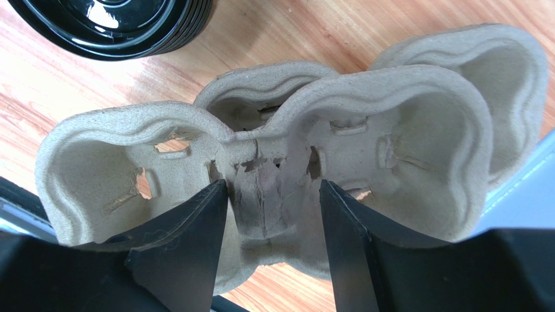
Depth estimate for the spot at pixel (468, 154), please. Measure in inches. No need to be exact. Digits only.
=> 5
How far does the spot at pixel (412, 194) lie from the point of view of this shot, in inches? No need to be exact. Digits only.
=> 7
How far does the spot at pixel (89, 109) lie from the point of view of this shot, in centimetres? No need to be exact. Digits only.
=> 22
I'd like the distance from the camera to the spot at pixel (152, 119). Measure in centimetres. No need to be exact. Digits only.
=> 12
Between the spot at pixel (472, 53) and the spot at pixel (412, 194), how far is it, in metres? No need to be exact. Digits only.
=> 0.08
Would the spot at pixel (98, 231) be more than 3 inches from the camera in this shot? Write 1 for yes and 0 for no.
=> 1
